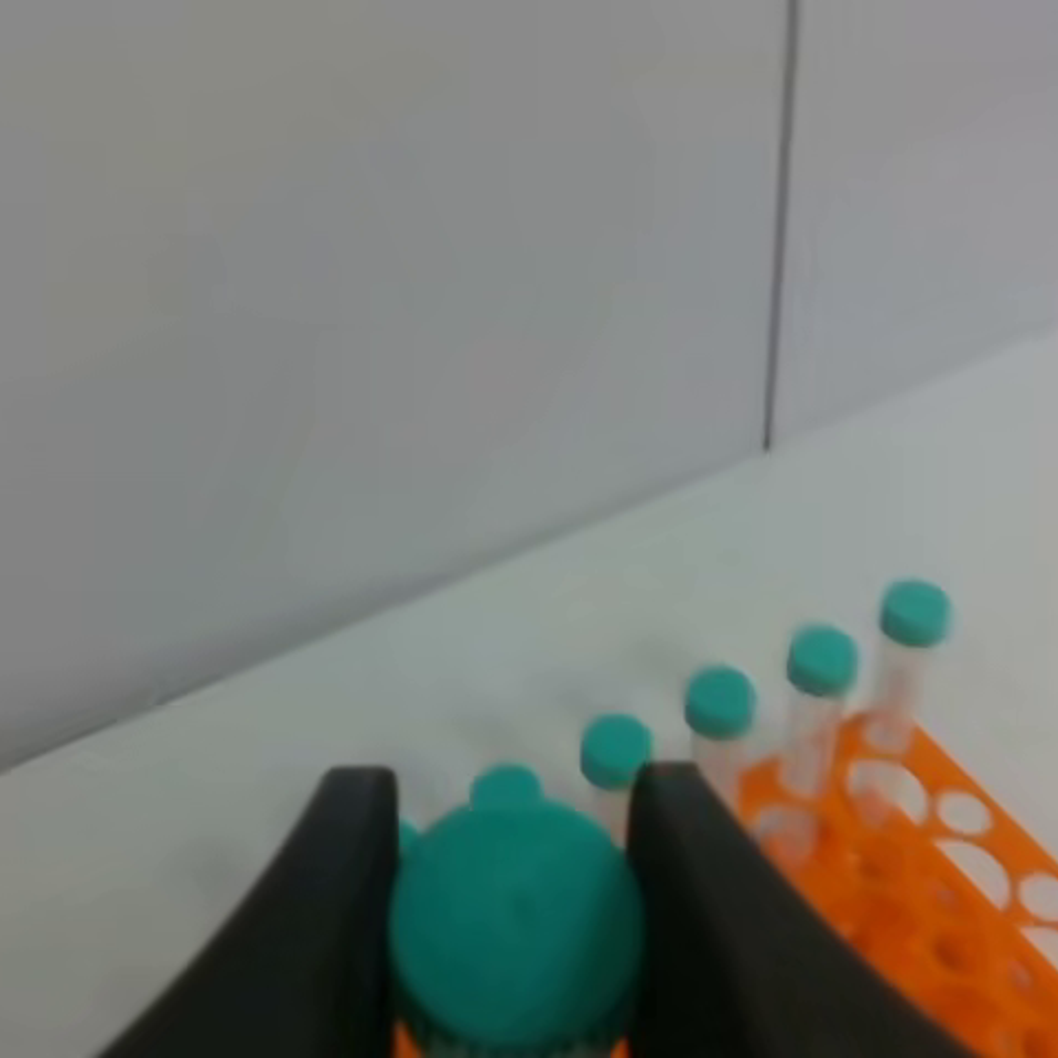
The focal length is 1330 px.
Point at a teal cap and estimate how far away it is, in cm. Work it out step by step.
Location: (913, 607)
Opposite edges: (882, 613), (948, 613)
Apparent span = 948 - 882 = 66 px
Physical span ≈ 2.0 cm
Distance = focal length · physical span / apparent span = 1330 · 2.0 / 66 = 40.3 cm
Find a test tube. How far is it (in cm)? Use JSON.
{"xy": [721, 695], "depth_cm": 38.8}
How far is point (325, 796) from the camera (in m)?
0.112
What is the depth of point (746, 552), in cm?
60.5
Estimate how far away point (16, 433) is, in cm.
46.8
